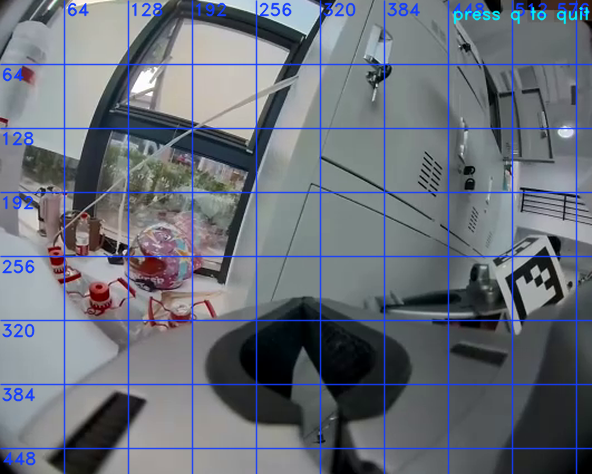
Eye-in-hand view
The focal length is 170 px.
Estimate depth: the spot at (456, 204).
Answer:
0.281 metres
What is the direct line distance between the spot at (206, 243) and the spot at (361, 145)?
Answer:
1.024 metres
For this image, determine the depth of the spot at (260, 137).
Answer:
0.745 metres
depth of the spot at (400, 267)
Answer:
0.258 metres
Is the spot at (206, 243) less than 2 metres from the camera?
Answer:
Yes
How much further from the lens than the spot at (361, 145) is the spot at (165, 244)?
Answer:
0.410 metres
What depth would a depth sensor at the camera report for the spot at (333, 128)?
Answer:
0.163 metres
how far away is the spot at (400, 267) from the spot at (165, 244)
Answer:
0.777 metres
